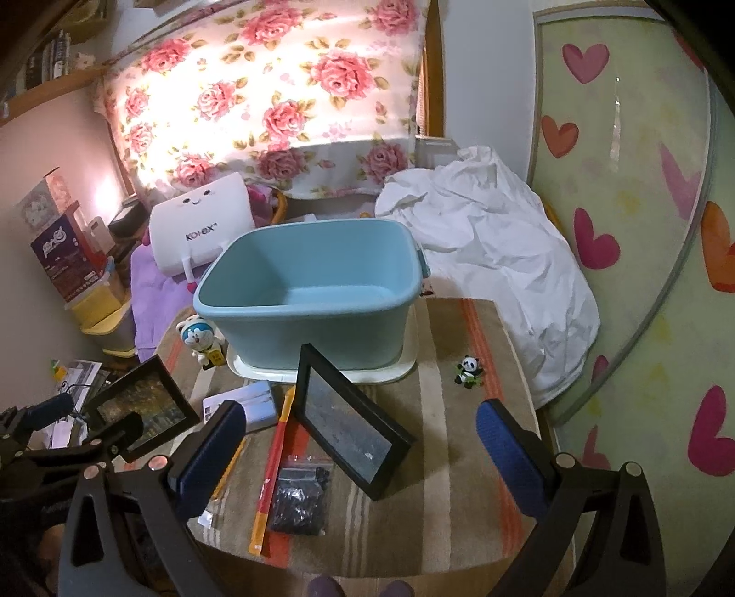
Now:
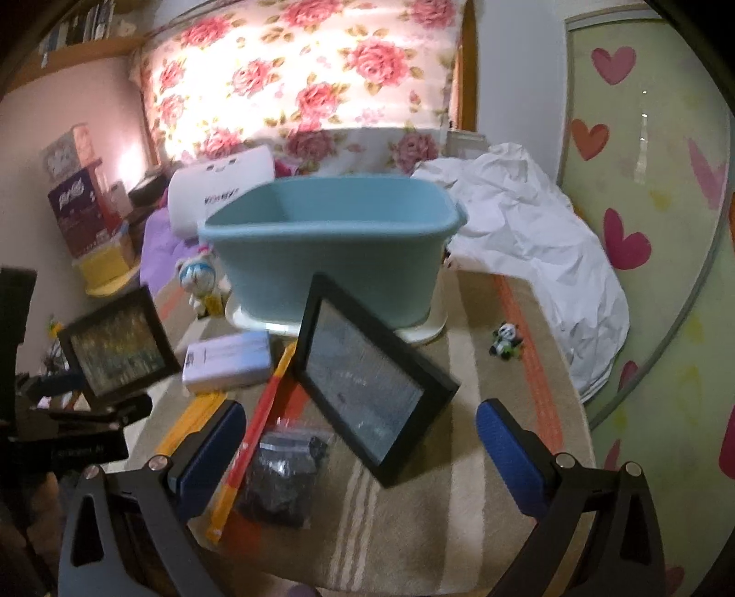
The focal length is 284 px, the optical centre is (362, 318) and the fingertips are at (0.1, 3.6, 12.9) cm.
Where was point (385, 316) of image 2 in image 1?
[364, 361]
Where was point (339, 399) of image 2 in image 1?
[334, 439]
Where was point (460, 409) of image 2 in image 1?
[430, 435]
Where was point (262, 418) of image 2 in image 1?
[276, 457]
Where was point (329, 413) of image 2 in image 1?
[327, 448]
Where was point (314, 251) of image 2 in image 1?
[299, 322]
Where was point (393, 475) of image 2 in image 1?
[380, 492]
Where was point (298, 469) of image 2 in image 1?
[310, 493]
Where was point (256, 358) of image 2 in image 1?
[263, 408]
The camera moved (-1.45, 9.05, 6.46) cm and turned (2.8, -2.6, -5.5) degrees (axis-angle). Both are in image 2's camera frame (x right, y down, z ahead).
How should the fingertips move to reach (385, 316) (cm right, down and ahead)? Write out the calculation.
In image 1: (364, 361)
Lens distortion: small
With the camera's turn undone = (364, 361) rotated by (-2.8, 2.6, 5.5) degrees = (372, 376)
Parallax in y = 376 - 316 = 60 px
Pixels from centre = 376 - 318 = 58 px
Depth = (focal length × move down - pixels from centre × move ahead) / parallax = (284 × 9.05 - 58 × 6.46) / 60 = (2570.2 - 374.68) / 60 = 2195.52 / 60 = 36.6 cm
Right of the camera = (x - centre x) × depth / focal length = (385 - 362) × 36.6 / 284 = 3.0 cm
Down from the camera = (y - centre y) × depth / focal length = (316 - 318) × 36.6 / 284 = -0.3 cm
Offset = (right, down, depth) - fingertips = (3.0, -0.3, 36.6) - (0.1, 3.6, 12.9) = (2.9, -3.9, 23.7) cm
Between the fingers? no
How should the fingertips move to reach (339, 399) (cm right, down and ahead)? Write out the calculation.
In image 1: (334, 439)
Lens distortion: too large to triangulate
Depth by eye ≈ 27.6 cm
Right of the camera ≈ -2.3 cm
Down from the camera ≈ 8.2 cm
Offset = (right, down, depth) - fingertips = (-2.3, 8.2, 27.6) - (0.1, 3.6, 12.9) = (-2.4, 4.6, 14.7) cm
Between the fingers? no
